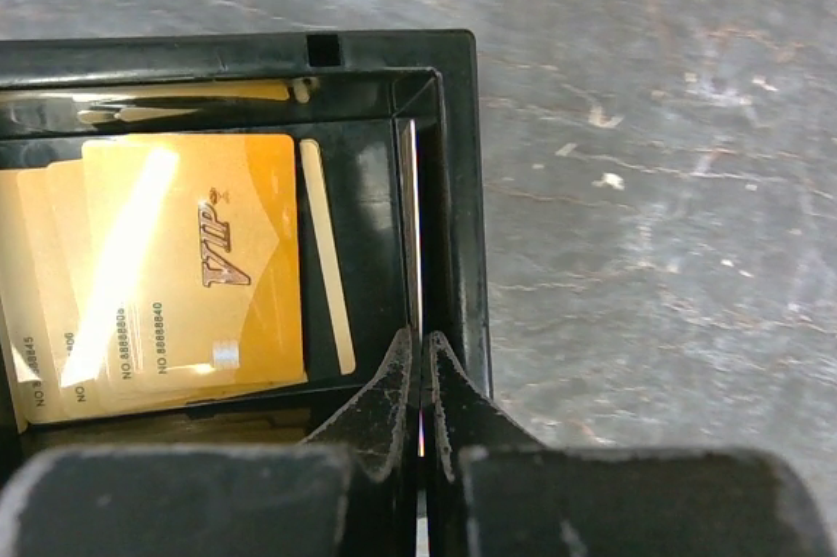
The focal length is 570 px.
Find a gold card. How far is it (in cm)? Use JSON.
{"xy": [192, 307], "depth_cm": 17.6}
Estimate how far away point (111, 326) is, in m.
0.173
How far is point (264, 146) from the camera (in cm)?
17.6
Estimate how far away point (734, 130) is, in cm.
23.3
